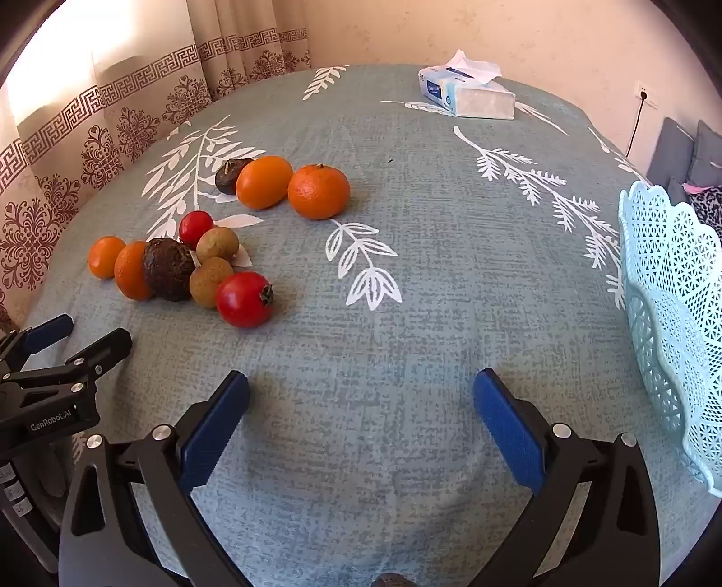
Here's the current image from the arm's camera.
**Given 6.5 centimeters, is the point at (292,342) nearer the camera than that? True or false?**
false

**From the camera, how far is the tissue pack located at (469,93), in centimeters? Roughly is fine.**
about 24 centimeters

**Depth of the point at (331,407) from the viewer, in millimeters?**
about 105 millimeters

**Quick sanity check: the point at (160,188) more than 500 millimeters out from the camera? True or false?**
false

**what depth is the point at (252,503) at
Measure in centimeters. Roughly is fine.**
about 8 centimeters

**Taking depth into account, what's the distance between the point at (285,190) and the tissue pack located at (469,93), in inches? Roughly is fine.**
about 10 inches

